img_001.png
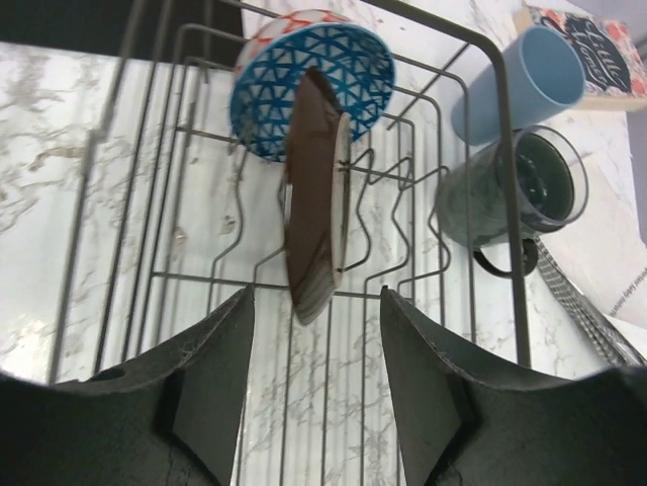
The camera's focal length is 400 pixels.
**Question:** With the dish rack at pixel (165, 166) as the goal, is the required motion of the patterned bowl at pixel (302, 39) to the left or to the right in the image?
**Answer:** left

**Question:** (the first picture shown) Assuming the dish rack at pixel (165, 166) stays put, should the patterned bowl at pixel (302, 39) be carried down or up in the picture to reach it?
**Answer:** down

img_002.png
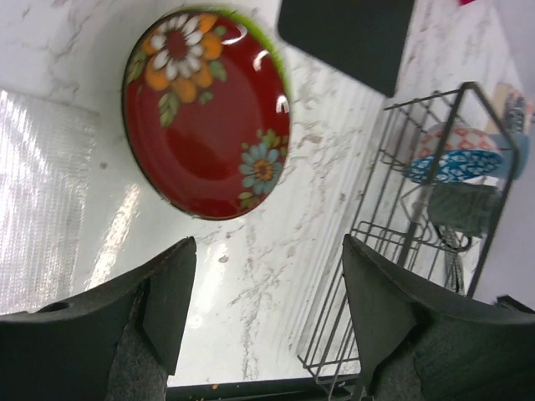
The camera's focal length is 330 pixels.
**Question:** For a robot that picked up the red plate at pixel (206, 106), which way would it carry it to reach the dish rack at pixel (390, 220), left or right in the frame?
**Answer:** right

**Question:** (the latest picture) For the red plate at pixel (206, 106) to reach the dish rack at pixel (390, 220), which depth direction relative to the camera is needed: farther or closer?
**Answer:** farther

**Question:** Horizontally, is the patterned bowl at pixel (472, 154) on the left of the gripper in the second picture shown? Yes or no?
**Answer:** No

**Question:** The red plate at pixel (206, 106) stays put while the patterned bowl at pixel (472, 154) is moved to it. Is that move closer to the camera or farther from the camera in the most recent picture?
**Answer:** closer

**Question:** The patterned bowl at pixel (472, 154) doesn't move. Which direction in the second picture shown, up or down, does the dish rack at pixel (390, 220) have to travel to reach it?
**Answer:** up

